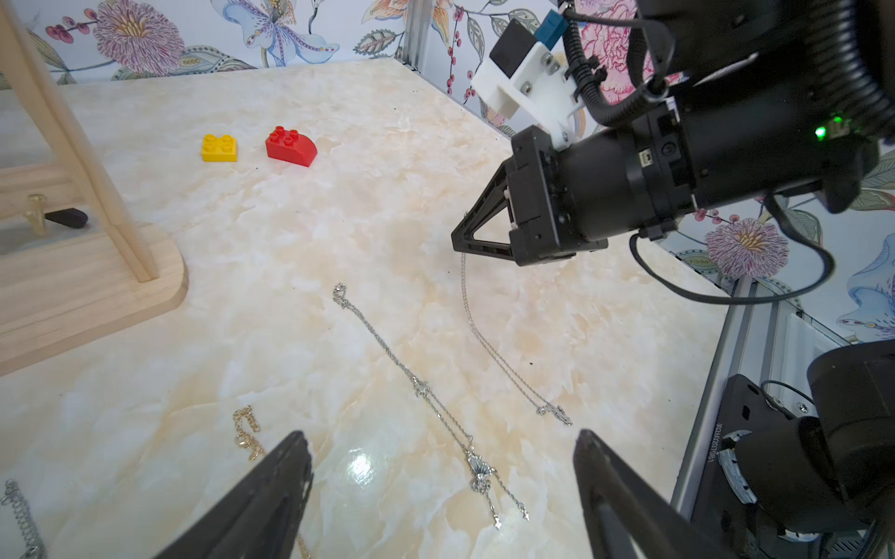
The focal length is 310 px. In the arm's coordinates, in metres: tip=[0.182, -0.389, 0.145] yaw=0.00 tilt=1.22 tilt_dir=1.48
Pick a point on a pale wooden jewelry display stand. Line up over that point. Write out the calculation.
Pale wooden jewelry display stand: at (85, 286)
Going straight down, the gripper lands at: (390, 513)
Gap right in the image ≈ -0.230 m
Gap up in the image ≈ 0.116 m
Image right, in the arm's axes = (cos(yaw), sin(yaw)) = (cos(0.00), sin(0.00)) = (1.000, 0.000)
Image up, in the arm's axes = (-sin(yaw), cos(yaw)) = (0.000, 1.000)
Move = gap right × image right + gap up × image up = -0.230 × (1.000, 0.000) + 0.116 × (0.000, 1.000) = (-0.230, 0.116) m
New position = tip + move = (0.182, -0.389) + (-0.230, 0.116) = (-0.048, -0.273) m
Distance to move = √((-0.230)² + 0.116²) = 0.258 m
Lined up before the move (within 0.02 m)? 0.258 ≥ 0.02, so no
